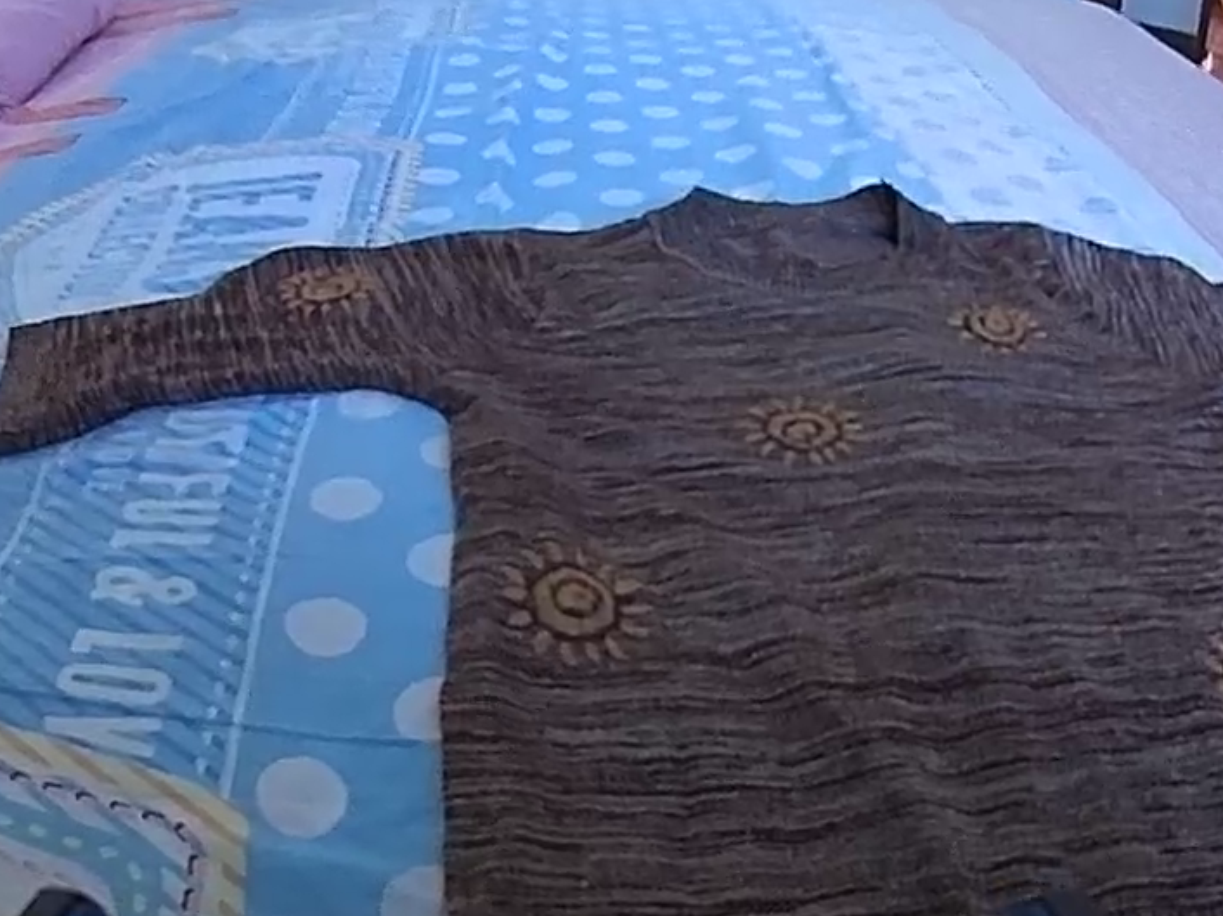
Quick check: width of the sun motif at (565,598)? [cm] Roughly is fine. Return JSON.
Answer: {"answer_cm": 5}
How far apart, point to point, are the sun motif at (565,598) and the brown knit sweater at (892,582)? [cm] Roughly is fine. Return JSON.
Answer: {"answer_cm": 12}
